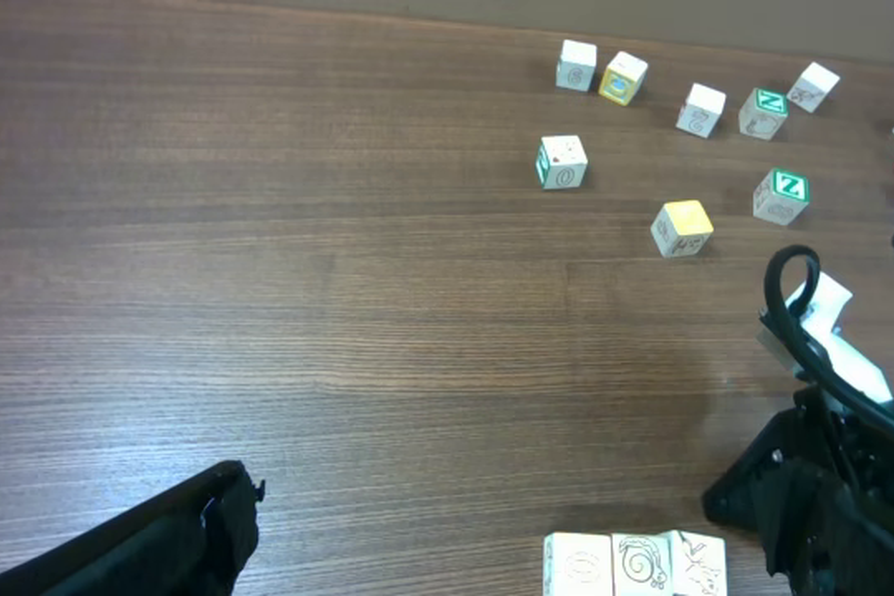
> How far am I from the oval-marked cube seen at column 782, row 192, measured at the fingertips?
The gap is 0.408 m.
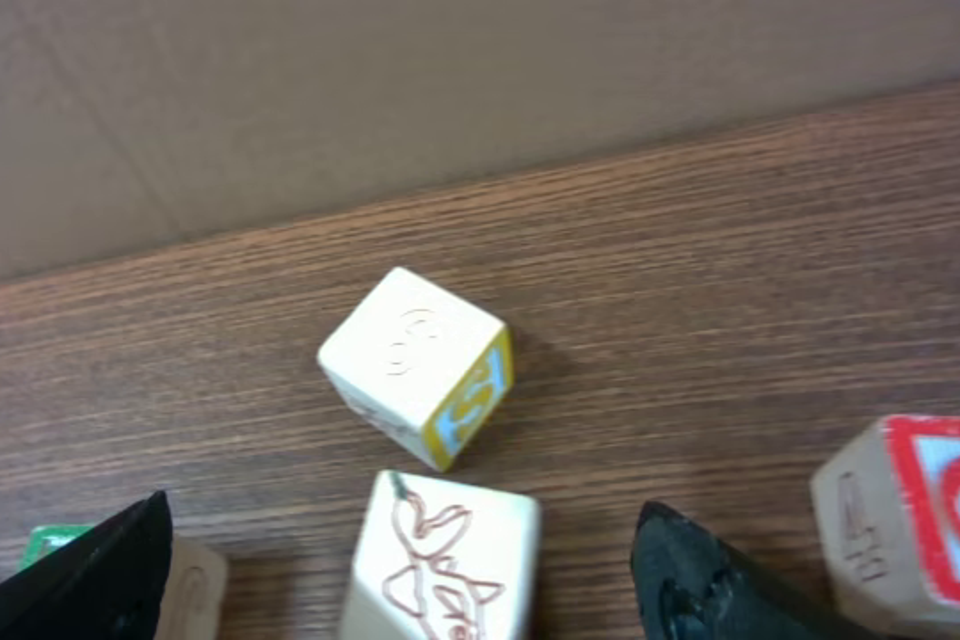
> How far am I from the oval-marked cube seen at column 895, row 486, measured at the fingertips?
The gap is 0.081 m.
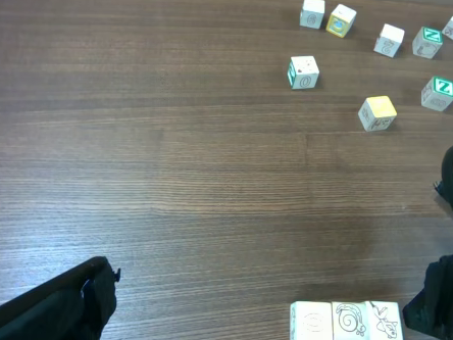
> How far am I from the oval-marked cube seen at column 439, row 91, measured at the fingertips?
The gap is 0.408 m.
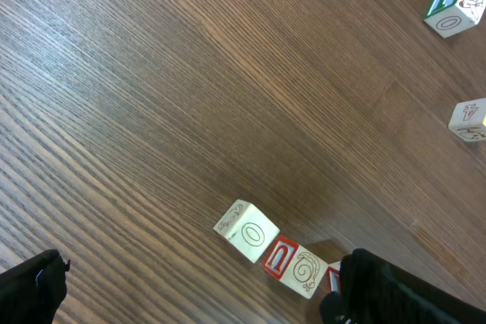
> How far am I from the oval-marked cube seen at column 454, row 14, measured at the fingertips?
The gap is 0.324 m.
